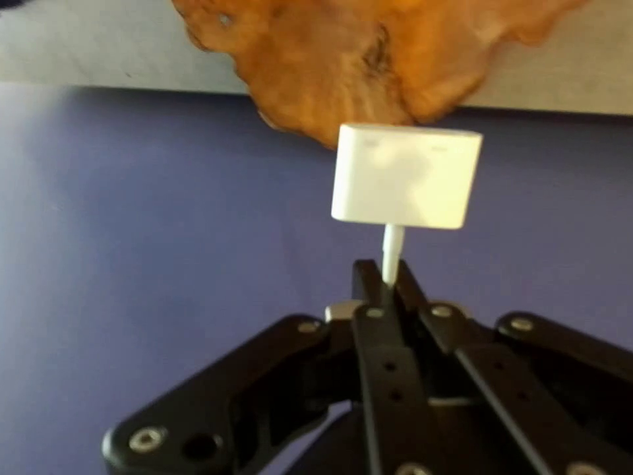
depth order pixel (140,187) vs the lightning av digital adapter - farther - Pixel (140,187)
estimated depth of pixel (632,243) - 28 cm
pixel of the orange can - Not in view
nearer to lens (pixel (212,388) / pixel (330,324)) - Pixel (212,388)
